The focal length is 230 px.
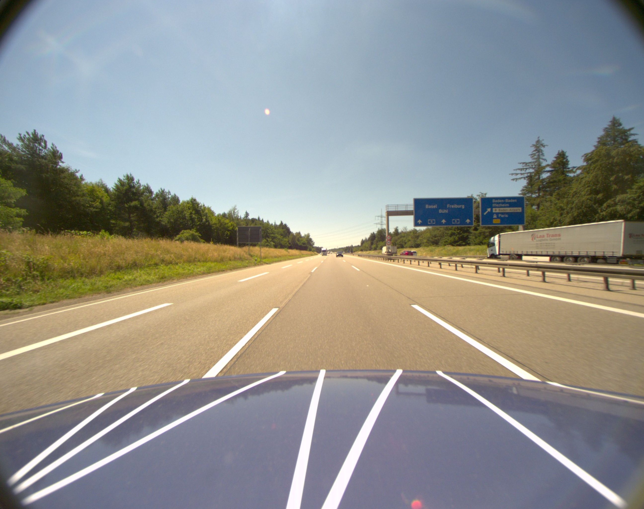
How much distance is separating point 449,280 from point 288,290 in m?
7.87

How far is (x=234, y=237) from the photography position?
63.4 meters

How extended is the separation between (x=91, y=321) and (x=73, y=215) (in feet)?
113

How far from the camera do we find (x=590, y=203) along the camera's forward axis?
36449mm

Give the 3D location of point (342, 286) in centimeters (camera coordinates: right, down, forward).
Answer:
(88, 139, 1055)

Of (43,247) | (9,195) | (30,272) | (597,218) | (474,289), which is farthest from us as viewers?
(597,218)

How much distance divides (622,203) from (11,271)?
64190 millimetres

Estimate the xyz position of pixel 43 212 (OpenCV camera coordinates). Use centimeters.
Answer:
(-3049, -488, 2461)

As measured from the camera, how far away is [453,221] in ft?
116

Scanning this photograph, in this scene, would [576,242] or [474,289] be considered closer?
[474,289]

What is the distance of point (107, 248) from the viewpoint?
44.7 feet

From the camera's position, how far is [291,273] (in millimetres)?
18231

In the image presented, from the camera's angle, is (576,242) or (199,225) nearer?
(576,242)

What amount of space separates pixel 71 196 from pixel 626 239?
54.9 metres

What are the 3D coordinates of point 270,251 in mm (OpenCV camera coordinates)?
(-11950, -1204, 51628)

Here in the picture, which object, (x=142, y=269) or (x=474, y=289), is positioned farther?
(x=142, y=269)

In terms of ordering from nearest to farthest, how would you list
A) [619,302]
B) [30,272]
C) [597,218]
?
[619,302], [30,272], [597,218]

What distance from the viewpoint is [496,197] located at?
1379 inches

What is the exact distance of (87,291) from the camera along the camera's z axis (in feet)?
32.9

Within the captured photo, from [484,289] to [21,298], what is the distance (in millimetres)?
17192

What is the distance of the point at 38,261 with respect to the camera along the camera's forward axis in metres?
9.86

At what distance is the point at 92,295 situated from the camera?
9808mm

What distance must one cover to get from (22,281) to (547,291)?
19.5m
